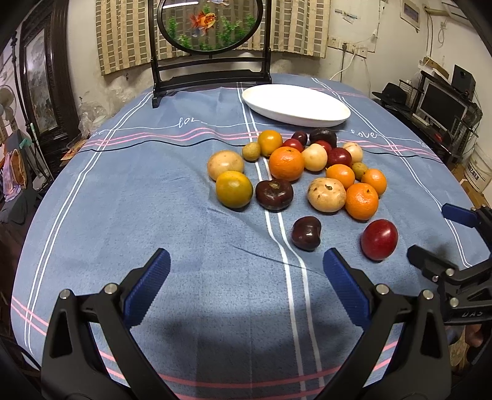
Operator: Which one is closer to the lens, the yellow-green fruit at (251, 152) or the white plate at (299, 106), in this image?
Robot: the yellow-green fruit
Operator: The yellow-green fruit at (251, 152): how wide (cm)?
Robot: 2.6 centimeters
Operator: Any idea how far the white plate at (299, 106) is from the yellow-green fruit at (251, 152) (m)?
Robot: 0.262 meters
